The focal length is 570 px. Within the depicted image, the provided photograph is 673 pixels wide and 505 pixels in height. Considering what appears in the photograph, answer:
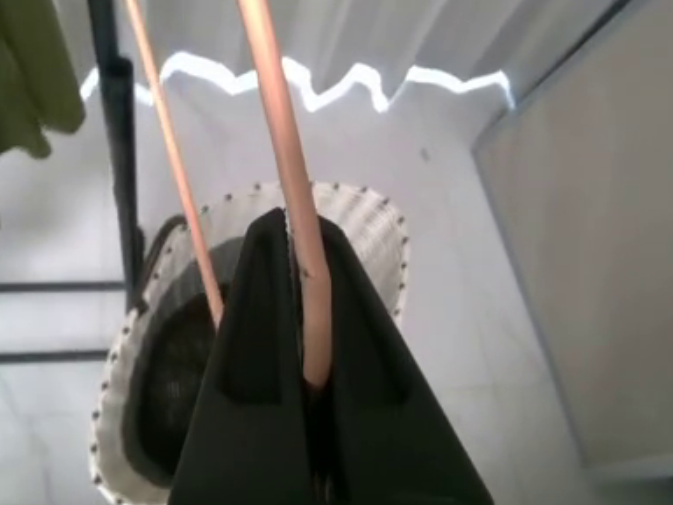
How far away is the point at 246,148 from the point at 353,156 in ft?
0.915

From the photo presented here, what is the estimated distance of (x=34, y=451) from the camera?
0.959 metres

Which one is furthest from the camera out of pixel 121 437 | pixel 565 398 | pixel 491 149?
pixel 491 149

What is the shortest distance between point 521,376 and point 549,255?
0.964 feet

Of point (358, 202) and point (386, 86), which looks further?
point (386, 86)

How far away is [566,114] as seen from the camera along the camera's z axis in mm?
1403

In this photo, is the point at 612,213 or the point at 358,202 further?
the point at 612,213

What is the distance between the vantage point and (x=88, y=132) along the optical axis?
4.060ft

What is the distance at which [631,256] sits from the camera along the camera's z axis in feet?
4.002

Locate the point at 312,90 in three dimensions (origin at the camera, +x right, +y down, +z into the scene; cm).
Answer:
(-6.7, -43.1, 150.3)

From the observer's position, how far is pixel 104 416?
2.083 feet

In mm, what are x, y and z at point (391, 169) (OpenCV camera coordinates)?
(134, -215, 1490)

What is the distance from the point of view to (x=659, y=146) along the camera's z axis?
118.1cm

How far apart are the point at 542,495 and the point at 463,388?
10.01 inches

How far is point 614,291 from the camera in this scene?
49.30 inches

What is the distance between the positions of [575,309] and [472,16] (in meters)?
0.707

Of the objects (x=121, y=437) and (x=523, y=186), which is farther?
(x=523, y=186)

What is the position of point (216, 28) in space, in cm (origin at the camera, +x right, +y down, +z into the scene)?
(-27.6, -51.4, 126.2)

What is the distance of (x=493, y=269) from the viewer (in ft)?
4.774

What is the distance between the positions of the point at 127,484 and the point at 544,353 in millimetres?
1035

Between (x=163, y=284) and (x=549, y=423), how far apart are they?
0.958 meters

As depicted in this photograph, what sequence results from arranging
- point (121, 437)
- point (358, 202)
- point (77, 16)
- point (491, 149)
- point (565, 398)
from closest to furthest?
point (121, 437), point (358, 202), point (77, 16), point (565, 398), point (491, 149)

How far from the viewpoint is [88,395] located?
1.026 metres
